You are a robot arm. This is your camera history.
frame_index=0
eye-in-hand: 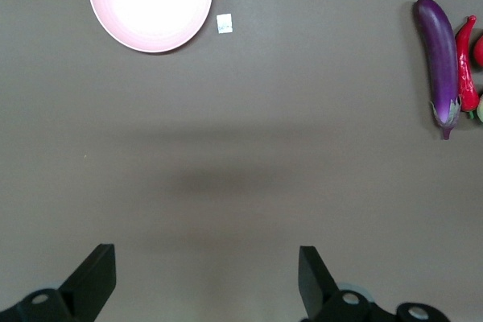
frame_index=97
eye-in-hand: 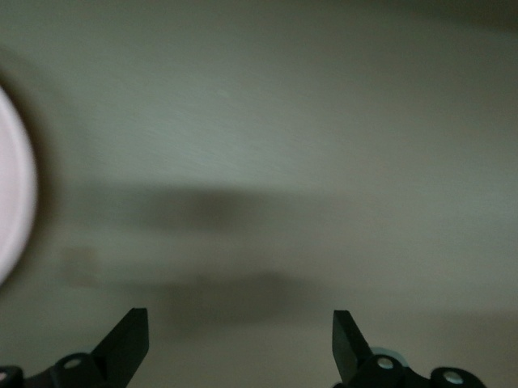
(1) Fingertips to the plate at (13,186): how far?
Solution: 0.162 m
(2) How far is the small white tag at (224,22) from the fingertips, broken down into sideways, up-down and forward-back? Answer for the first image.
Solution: right: 0.003 m, up: 0.218 m and forward: 0.386 m
